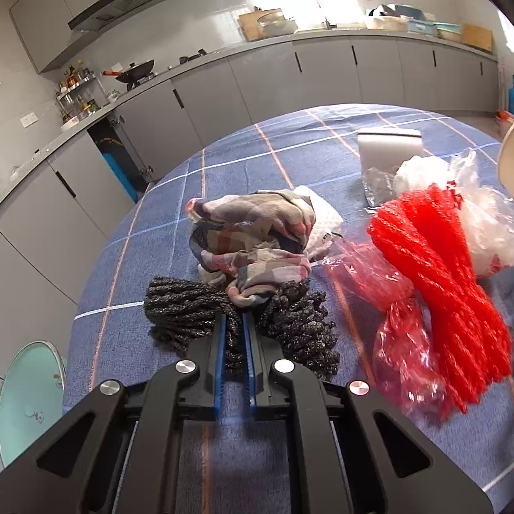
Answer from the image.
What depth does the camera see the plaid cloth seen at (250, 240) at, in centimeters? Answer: Roughly 13.3 cm from the viewpoint.
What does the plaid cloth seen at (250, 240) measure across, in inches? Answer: My estimate is 2.7 in.
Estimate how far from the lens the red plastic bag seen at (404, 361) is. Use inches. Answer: The camera is 2.8 in from the red plastic bag seen at (404, 361).
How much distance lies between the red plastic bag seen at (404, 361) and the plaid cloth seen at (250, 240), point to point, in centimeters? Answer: I get 9.8 cm.
